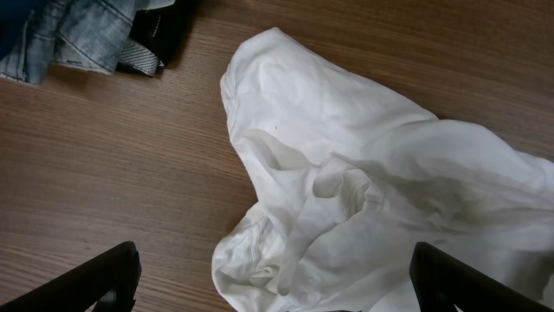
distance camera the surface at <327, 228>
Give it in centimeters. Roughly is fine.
24 cm.
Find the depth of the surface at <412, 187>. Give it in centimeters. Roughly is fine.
25 cm.
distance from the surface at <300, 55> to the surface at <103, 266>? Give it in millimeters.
198 mm.
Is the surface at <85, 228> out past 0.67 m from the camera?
No.
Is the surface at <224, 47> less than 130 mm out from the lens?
No.
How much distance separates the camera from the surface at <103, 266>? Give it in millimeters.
76 mm.
